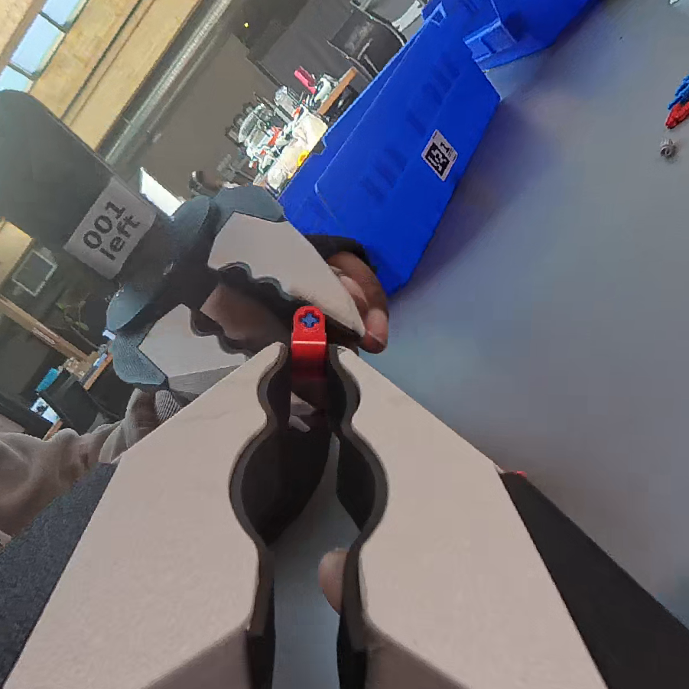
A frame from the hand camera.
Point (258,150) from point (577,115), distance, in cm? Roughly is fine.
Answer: Around 469 centimeters
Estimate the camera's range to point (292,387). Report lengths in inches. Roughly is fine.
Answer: Around 6 inches
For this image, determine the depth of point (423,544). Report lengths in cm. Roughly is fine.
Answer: Around 8 centimeters
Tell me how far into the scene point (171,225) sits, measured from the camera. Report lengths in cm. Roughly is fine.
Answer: Around 29 centimeters
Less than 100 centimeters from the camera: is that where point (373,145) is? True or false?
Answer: True
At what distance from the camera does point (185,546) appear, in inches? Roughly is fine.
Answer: Around 3 inches
